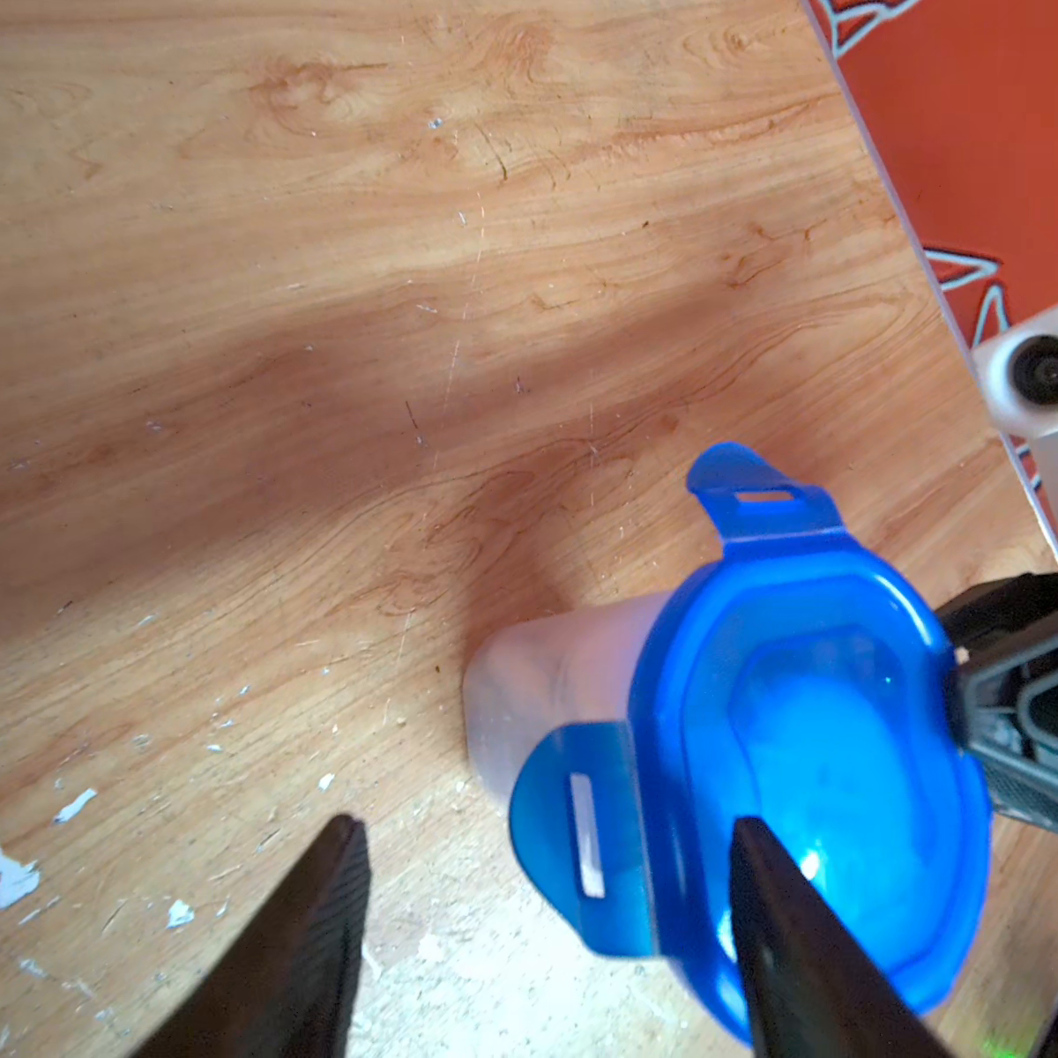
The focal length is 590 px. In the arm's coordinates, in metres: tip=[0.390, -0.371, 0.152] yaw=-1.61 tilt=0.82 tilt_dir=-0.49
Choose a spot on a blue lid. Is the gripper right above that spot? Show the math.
Blue lid: at (796, 655)
Going straight down, the gripper lands at: (399, 750)
Offset right in the picture ≈ 0.052 m
Offset up in the picture ≈ 0.028 m
Picture right, in the arm's axes = (cos(yaw), sin(yaw)) = (cos(-1.61), sin(-1.61)) = (-0.039, -0.999)
Picture up, in the arm's axes = (-sin(yaw), cos(yaw)) = (0.999, -0.039)
Move = offset right × picture right + offset up × picture up = 0.052 × (-0.039, -0.999) + 0.028 × (0.999, -0.039) = (0.026, -0.053) m
Target = tip + move = (0.390, -0.371) + (0.026, -0.053) = (0.416, -0.424) m
Length of the move = √(0.026² + (-0.053)²) = 0.059 m
Lined up (within 0.02 m)? 0.059 ≥ 0.02, so no
